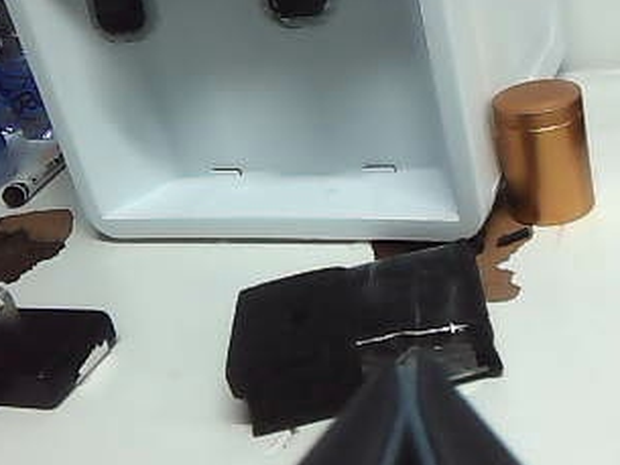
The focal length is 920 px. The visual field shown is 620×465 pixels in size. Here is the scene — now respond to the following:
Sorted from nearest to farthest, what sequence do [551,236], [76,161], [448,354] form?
[448,354] → [551,236] → [76,161]

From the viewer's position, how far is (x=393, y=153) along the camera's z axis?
505mm

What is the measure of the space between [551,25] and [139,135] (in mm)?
268

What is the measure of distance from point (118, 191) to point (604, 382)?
31.8cm

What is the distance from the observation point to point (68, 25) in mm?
511

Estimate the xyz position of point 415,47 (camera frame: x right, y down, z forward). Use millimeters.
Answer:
(53, -93, 459)

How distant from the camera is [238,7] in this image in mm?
485

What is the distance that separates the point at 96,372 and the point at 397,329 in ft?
0.507

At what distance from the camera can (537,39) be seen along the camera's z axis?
54.5 cm

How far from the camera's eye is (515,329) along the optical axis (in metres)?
0.394

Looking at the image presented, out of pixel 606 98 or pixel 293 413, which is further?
pixel 606 98

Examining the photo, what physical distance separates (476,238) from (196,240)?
0.168 m

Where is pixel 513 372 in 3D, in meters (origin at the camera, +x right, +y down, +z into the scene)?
(0.081, 0.056, 0.372)

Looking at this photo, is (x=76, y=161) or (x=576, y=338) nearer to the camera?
(x=576, y=338)

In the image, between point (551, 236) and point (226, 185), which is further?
point (226, 185)

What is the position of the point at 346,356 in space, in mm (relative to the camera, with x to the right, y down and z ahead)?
(15, 49, 371)

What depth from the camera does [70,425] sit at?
1.372ft

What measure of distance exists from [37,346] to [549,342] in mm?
233

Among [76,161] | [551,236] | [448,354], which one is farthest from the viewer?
[76,161]

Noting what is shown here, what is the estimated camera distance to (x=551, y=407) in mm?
350

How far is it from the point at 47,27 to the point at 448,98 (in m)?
0.226

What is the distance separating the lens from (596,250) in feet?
1.405

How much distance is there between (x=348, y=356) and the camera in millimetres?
370
